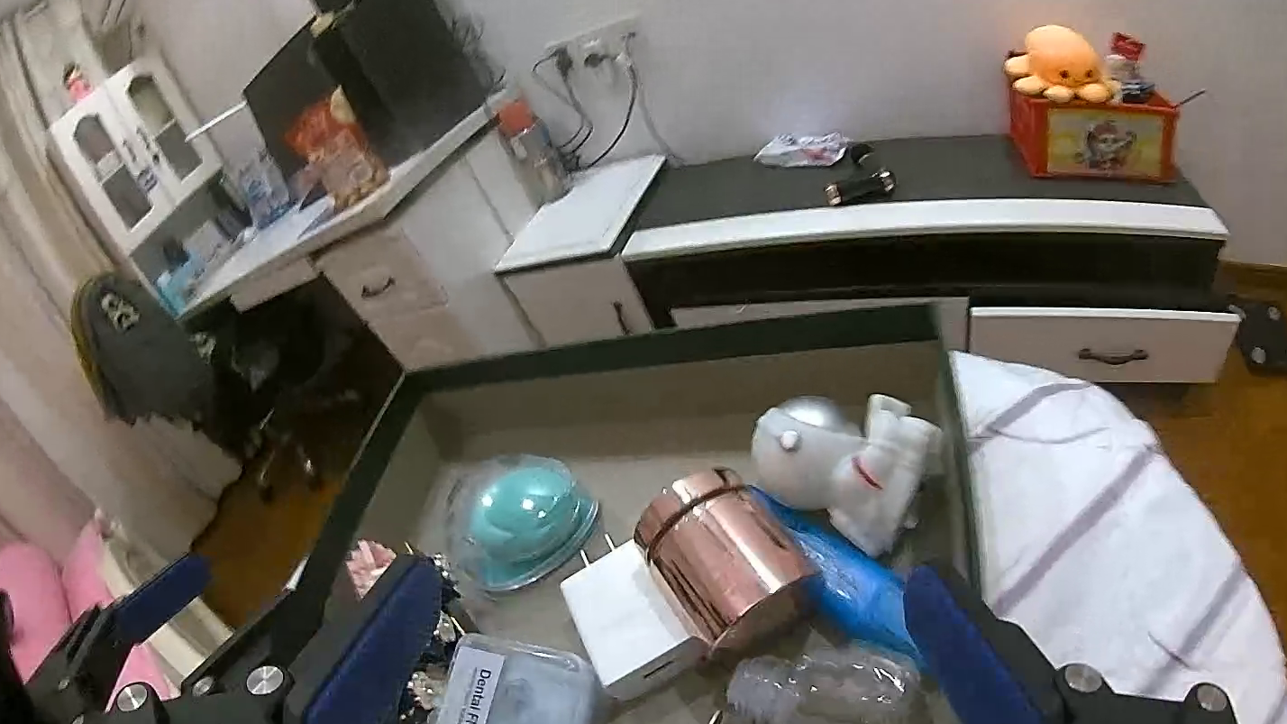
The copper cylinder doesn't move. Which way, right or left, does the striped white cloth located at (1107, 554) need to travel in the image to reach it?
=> left
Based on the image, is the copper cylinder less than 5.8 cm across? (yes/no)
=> yes
